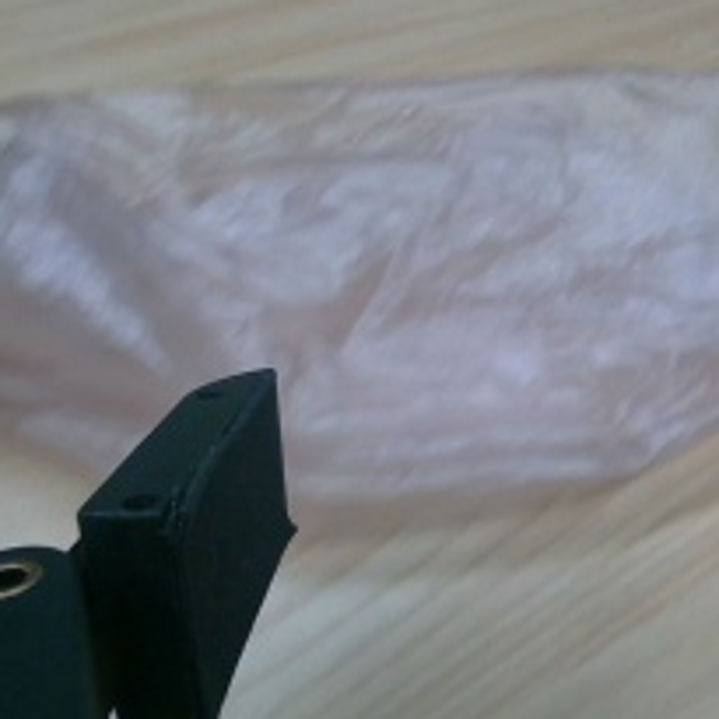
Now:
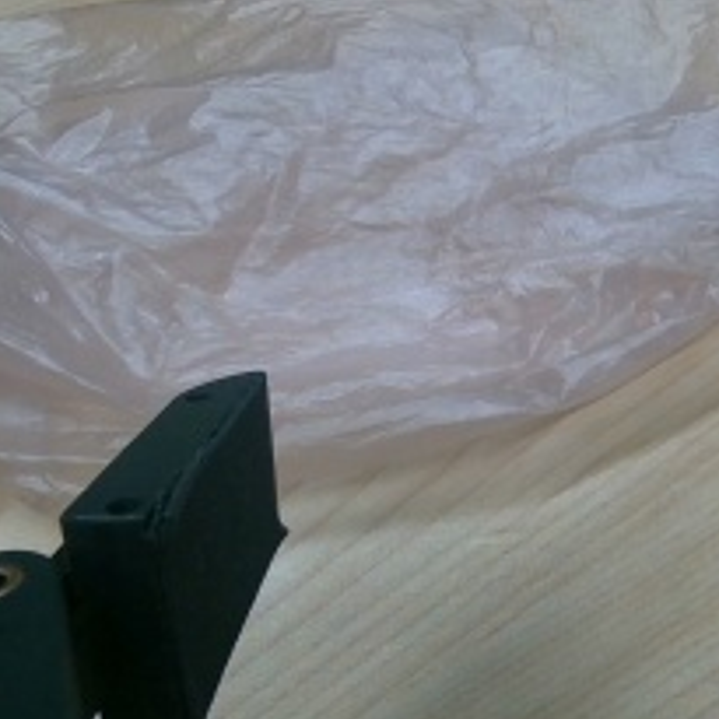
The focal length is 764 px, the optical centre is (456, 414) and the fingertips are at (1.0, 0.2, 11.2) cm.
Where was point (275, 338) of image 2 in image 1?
[388, 393]
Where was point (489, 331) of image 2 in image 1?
[575, 398]
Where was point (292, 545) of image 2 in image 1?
[403, 577]
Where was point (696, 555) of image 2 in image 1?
out of view
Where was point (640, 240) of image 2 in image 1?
[707, 327]
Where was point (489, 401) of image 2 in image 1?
[577, 459]
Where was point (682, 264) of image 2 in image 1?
out of view
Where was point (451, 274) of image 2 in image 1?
[542, 346]
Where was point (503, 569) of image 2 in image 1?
[589, 606]
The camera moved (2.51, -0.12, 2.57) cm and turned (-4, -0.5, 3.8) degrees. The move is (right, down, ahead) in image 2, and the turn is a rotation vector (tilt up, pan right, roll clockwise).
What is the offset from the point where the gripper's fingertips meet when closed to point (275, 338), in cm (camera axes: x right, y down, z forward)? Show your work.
In image 1: (388, 393)
Lens distortion: small
Without the rotation = (388, 393) rotated by (4, 0.5, -3.8) degrees = (391, 344)
Parallax in x = 391 - 275 = 116 px
Pixels from centre = 391 - 456 = -65 px
Depth = (focal length * move right - pixels from centre * move ahead) / parallax = (764 * 2.51 - (-65) * 2.57) / 116 = (1917.64 - (-167.05)) / 116 = 2084.69 / 116 = 18.0 cm
Right of the camera = (x - centre x) * depth / focal length = (275 - 456) * 18.0 / 764 = -4.3 cm
Down from the camera = (y - centre y) * depth / focal length = (338 - 414) * 18.0 / 764 = -1.8 cm
Offset = (right, down, depth) - fingertips = (-4.3, -1.8, 18.0) - (1.0, 0.2, 11.2) = (-5.3, -2.0, 6.8) cm
Is that point where the fingertips would close? no
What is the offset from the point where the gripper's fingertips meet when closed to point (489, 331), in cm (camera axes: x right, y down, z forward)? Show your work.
In image 1: (575, 398)
Lens distortion: small
Without the rotation = (575, 398) rotated by (4, 0.5, -3.8) degrees = (579, 336)
Parallax in x = 579 - 489 = 90 px
Pixels from centre = 579 - 456 = 123 px
Depth = (focal length * move right - pixels from centre * move ahead) / parallax = (764 * 2.51 - 123 * 2.57) / 90 = (1917.64 - 316.11) / 90 = 1601.53 / 90 = 17.8 cm
Right of the camera = (x - centre x) * depth / focal length = (489 - 456) * 17.8 / 764 = 0.8 cm
Down from the camera = (y - centre y) * depth / focal length = (331 - 414) * 17.8 / 764 = -1.9 cm
Offset = (right, down, depth) - fingertips = (0.8, -1.9, 17.8) - (1.0, 0.2, 11.2) = (-0.2, -2.1, 6.6) cm
Is that point where the fingertips would close? no
